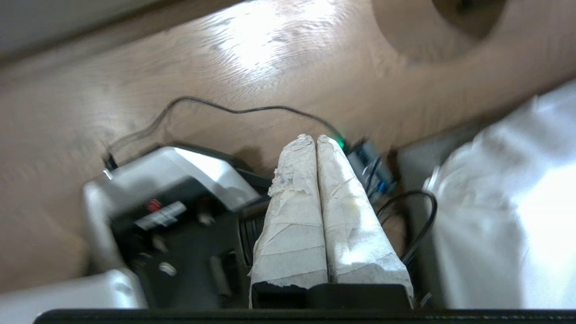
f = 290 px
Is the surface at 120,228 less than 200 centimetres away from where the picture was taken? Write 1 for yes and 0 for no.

1

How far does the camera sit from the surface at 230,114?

approximately 95.6 centimetres

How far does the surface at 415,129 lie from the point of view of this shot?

approximately 104.2 centimetres

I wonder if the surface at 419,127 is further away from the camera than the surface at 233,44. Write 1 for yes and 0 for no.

1

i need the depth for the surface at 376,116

approximately 101.4 centimetres

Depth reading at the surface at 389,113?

approximately 101.7 centimetres

